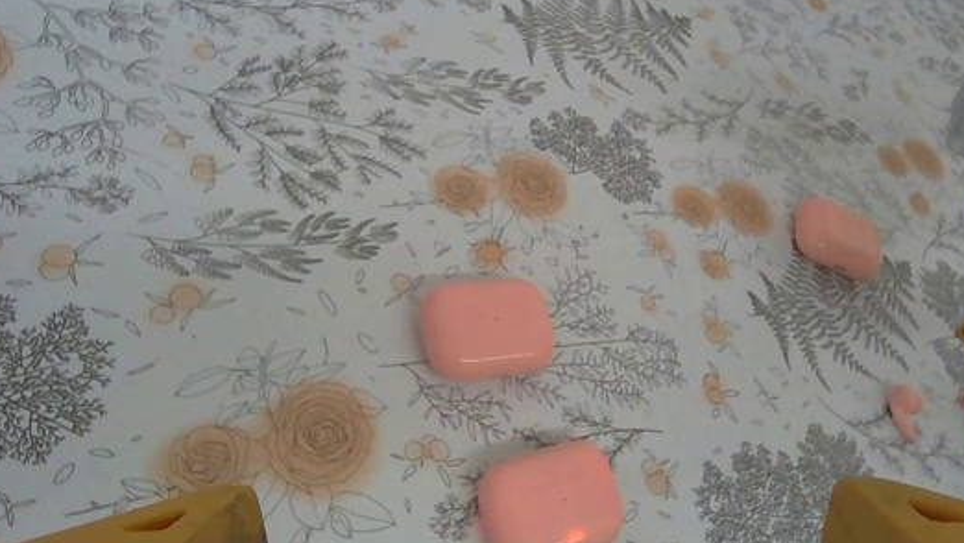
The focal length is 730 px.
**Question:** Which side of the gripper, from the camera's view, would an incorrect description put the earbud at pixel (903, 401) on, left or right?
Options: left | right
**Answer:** left

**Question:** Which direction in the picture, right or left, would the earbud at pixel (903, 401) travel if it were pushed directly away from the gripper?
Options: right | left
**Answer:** right

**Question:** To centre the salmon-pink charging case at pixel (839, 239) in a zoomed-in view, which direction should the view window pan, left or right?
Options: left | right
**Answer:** right

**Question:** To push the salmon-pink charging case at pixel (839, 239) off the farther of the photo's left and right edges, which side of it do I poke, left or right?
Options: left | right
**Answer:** right

